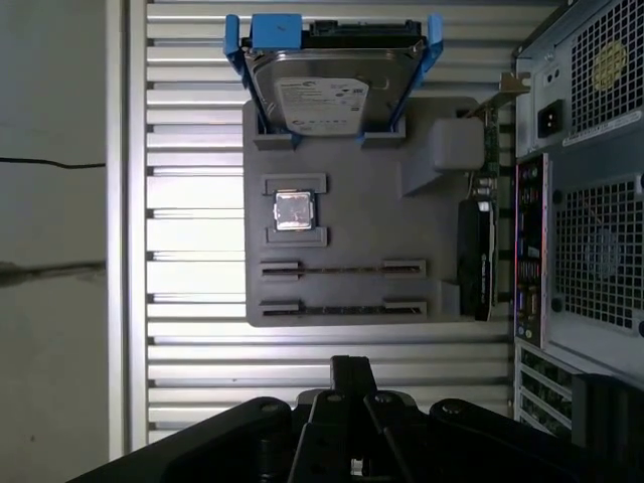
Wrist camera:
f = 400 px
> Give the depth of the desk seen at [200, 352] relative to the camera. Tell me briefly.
Maybe 36.7 cm.
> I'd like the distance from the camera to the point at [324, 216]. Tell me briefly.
Somewhere near 35.9 cm.
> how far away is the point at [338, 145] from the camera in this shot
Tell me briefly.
Estimated at 35.9 cm.
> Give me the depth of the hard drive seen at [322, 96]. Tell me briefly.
Roughly 26.5 cm from the viewpoint.
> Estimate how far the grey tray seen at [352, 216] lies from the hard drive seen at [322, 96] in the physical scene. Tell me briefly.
Best guess: 12.3 cm.
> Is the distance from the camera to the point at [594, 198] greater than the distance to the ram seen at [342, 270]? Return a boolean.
False
